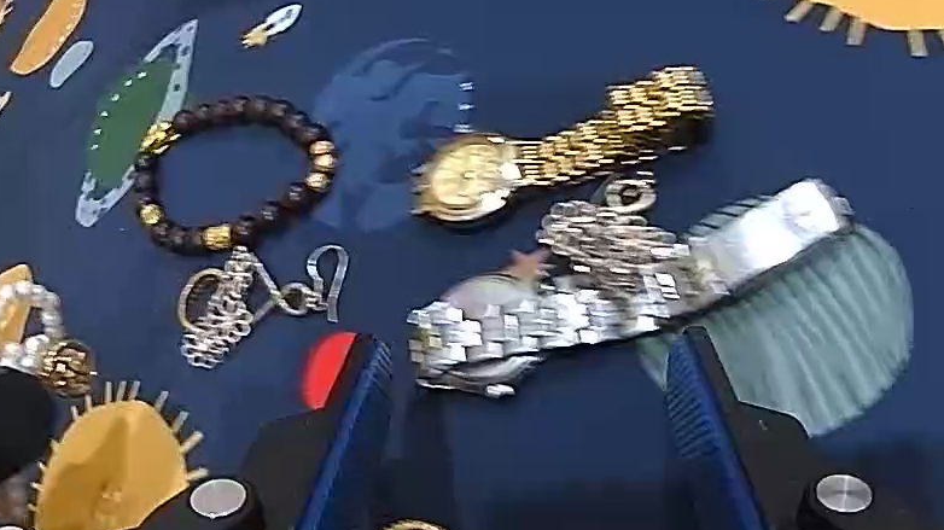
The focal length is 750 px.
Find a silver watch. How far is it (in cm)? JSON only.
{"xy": [624, 281], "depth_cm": 13.3}
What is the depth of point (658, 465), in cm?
11.9
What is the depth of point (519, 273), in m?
0.148
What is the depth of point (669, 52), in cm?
16.2
